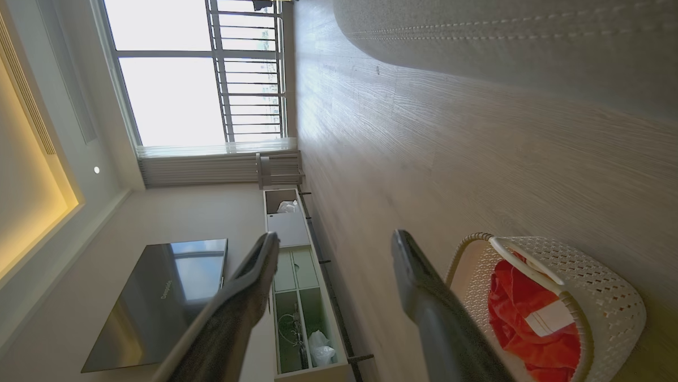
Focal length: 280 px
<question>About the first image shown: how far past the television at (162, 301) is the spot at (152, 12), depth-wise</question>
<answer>3.3 feet</answer>
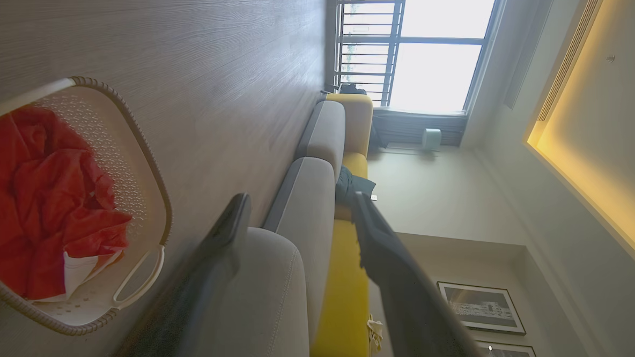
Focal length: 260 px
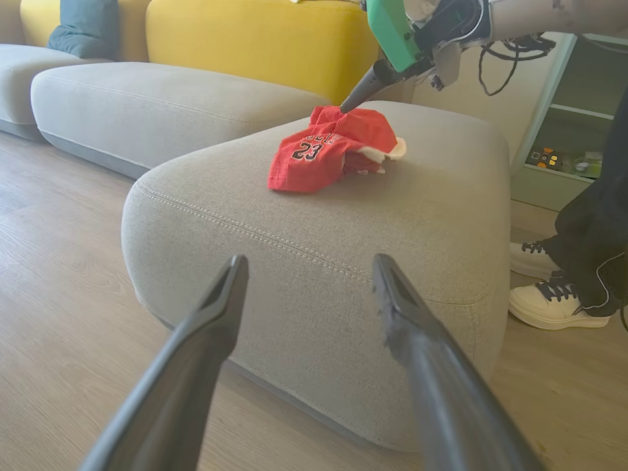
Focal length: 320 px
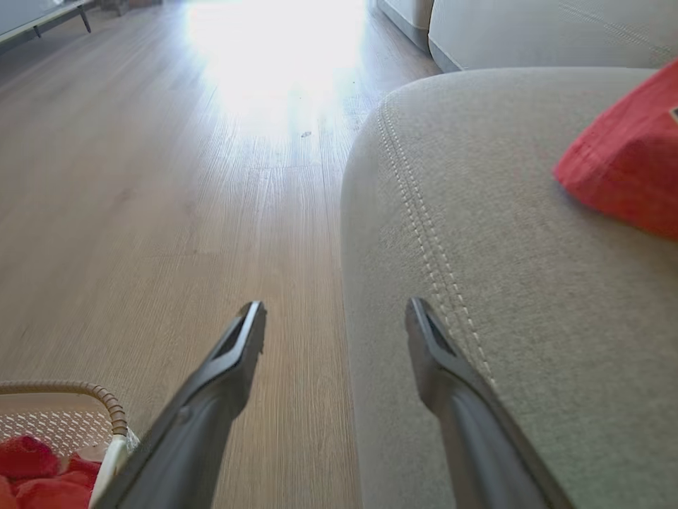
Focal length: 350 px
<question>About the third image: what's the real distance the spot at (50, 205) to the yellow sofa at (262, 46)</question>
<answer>3.2 feet</answer>
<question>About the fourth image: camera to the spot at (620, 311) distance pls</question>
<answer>0.4 feet</answer>
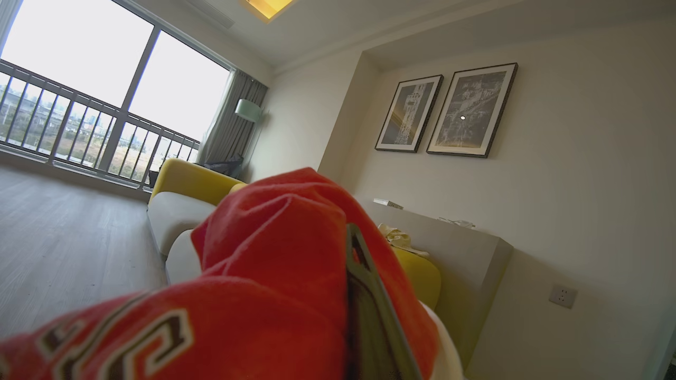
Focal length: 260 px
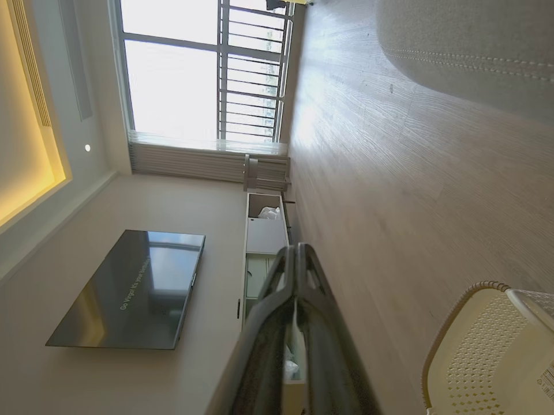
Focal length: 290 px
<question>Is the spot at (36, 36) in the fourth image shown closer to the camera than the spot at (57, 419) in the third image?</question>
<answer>No</answer>
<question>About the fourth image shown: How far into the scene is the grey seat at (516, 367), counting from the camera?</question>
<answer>0.4 feet</answer>
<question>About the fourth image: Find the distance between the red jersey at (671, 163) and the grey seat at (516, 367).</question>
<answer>0.3 feet</answer>
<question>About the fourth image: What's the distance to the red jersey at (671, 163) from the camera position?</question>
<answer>0.4 feet</answer>
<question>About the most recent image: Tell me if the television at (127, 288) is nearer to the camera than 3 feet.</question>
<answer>No</answer>
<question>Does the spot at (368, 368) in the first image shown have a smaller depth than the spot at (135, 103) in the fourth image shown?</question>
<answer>No</answer>
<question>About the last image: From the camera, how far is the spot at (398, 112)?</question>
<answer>3.2 feet</answer>
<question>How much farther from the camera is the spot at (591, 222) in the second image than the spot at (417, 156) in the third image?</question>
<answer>4.8 feet</answer>
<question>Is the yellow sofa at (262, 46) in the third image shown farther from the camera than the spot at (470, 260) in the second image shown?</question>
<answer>No</answer>
